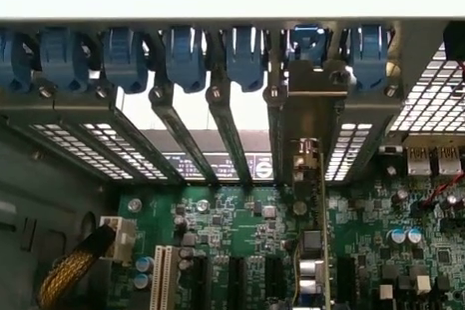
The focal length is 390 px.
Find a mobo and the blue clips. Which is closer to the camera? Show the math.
Mobo: at (456, 242), depth ≈ 22.7 cm
Blue clips: at (188, 57), depth ≈ 12.8 cm
Depths: 12.8 < 22.7
Closer: blue clips
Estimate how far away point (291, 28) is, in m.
0.128
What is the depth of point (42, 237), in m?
0.177
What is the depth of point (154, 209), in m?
0.236
